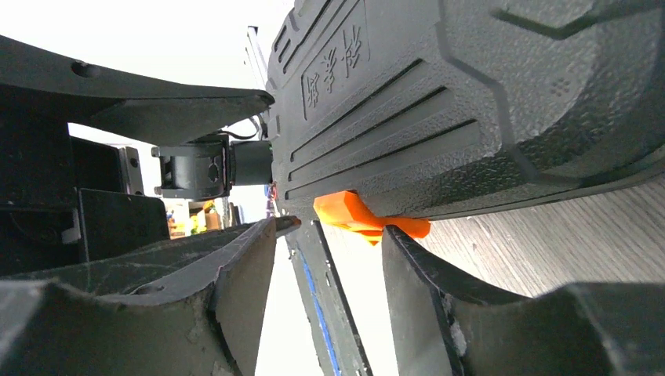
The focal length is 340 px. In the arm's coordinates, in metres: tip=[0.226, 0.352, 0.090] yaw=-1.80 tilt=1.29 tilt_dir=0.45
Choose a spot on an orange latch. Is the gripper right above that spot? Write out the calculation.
Orange latch: pixel (343, 211)
Where the gripper would land: (343, 226)
Error right in the image ≈ 0.004 m
Error up in the image ≈ 0.007 m
Image right, in the arm's axes = (cos(yaw), sin(yaw)) = (cos(-1.80), sin(-1.80)) = (-0.227, -0.974)
Image up, in the arm's axes = (-sin(yaw), cos(yaw)) = (0.974, -0.227)
Move = error right × image right + error up × image up = 0.004 × (-0.227, -0.974) + 0.007 × (0.974, -0.227) = (0.006, -0.005) m
Goal = tip + move = (0.226, 0.352) + (0.006, -0.005) = (0.232, 0.347) m
Length of the move = √(0.006² + (-0.005)²) = 0.008 m
Lined up (within 0.02 m)? 0.008 < 0.02, so yes
